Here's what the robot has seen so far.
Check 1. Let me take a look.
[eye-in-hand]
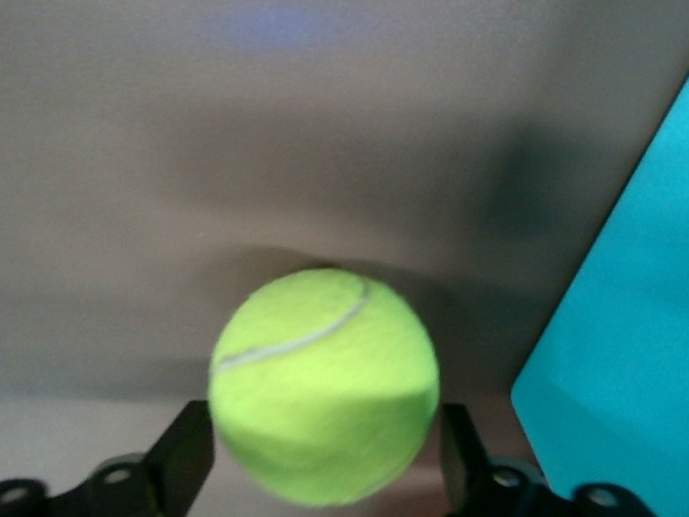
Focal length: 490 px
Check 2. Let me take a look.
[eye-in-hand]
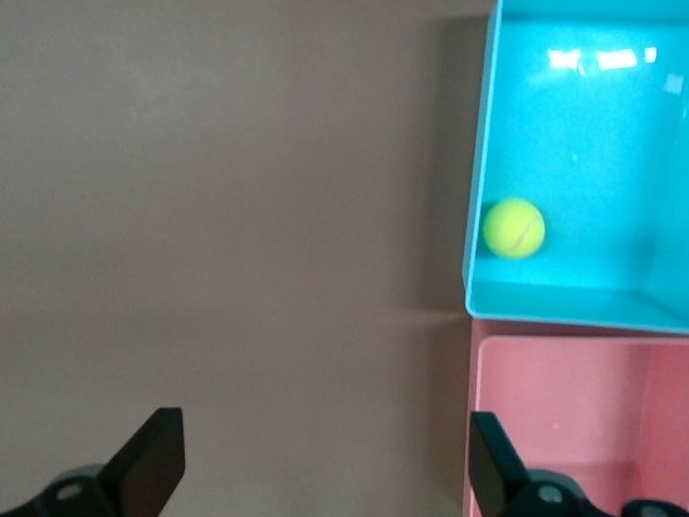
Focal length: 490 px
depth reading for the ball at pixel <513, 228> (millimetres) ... 481
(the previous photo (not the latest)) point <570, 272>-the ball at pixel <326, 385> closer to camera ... ball at pixel <326, 385>
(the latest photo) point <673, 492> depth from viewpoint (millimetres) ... 515
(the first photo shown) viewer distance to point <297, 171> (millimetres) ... 141
